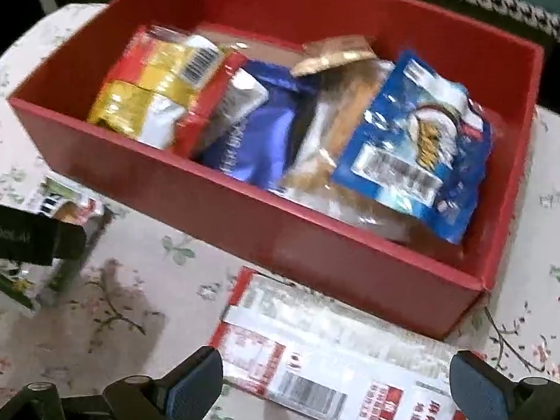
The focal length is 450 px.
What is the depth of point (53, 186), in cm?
23.8
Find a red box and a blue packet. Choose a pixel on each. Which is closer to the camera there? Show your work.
Red box: pixel (281, 6), depth ≈ 29.6 cm
Blue packet: pixel (398, 158), depth ≈ 20.4 cm
Comparison: 20.4 < 29.6
Closer to the camera: blue packet
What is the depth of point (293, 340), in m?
0.212
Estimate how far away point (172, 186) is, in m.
0.202
